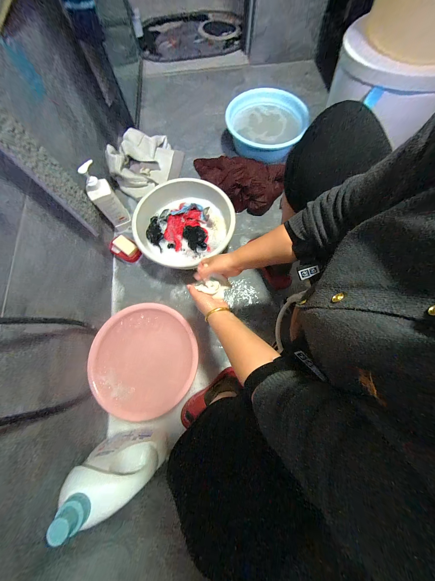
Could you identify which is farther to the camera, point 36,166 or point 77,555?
point 36,166

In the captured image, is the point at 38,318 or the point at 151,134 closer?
the point at 38,318

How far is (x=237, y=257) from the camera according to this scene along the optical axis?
0.428 meters

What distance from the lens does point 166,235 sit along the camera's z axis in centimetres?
79.1

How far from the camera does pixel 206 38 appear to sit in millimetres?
1289

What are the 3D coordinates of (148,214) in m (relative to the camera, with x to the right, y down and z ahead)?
(-0.311, -0.342, 0.847)

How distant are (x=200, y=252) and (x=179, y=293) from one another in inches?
7.66

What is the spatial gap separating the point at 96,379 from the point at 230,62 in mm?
1962

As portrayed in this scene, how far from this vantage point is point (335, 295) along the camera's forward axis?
23.6 centimetres

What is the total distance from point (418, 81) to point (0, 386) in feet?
4.108

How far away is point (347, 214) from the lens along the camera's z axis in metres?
0.286

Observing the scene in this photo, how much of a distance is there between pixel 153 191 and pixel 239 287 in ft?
1.742

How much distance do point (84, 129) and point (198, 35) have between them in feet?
4.407

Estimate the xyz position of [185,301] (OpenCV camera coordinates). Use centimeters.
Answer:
(-13.1, 4.5, 77.4)

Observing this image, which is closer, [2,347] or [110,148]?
[2,347]

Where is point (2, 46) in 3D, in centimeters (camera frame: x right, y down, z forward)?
(-51.8, -58.7, 45.1)

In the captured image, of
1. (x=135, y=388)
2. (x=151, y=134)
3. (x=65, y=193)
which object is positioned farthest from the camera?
(x=151, y=134)

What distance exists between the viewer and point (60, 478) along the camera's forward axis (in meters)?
0.463

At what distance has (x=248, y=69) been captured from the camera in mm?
1209

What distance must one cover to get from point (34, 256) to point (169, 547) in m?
0.714

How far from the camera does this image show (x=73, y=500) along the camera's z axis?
38.9 centimetres

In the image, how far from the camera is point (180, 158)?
97.3 centimetres

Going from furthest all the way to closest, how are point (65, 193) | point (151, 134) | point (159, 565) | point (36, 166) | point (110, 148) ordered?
1. point (151, 134)
2. point (110, 148)
3. point (65, 193)
4. point (36, 166)
5. point (159, 565)
